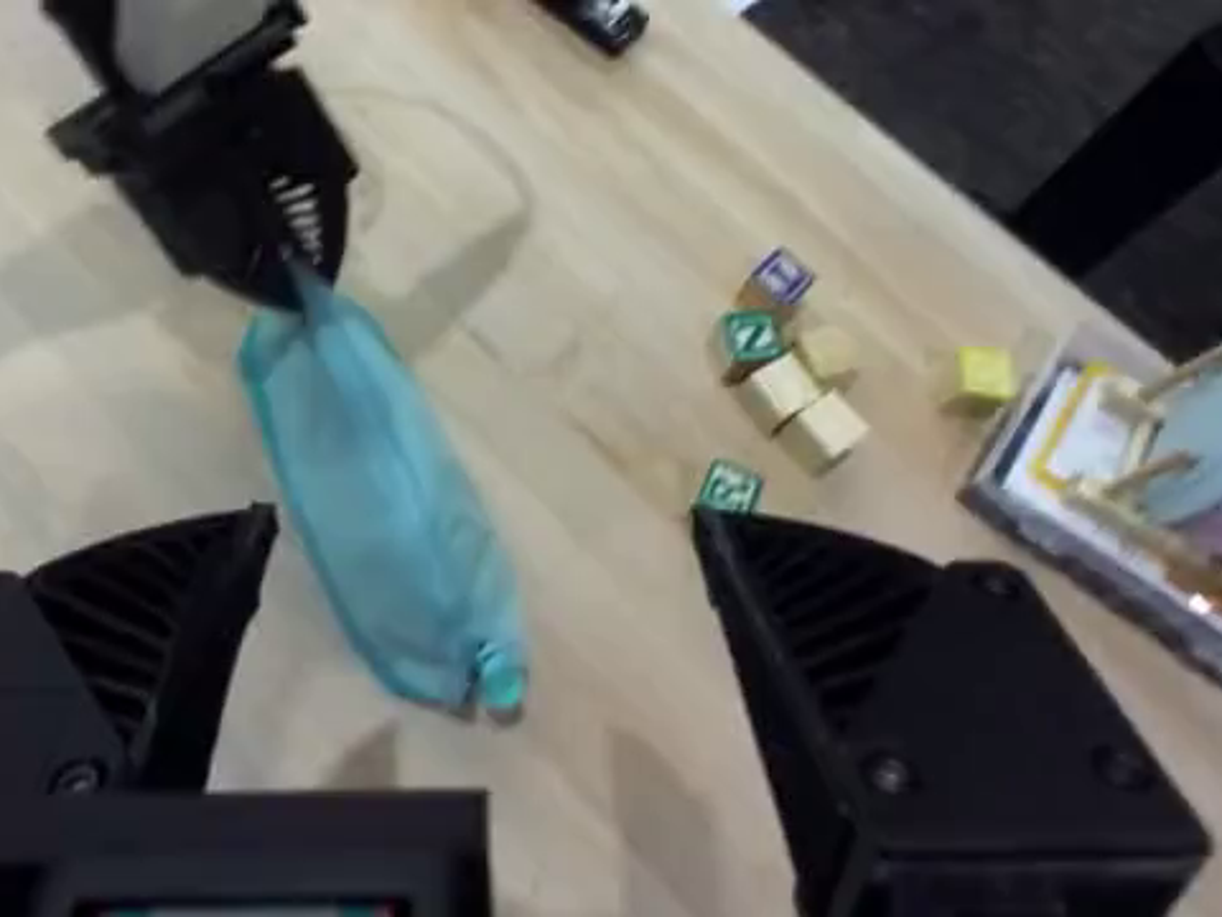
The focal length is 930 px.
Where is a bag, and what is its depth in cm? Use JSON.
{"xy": [383, 500], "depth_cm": 42.9}
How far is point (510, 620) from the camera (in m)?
0.426
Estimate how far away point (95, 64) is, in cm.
35.4
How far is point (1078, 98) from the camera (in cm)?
182.8
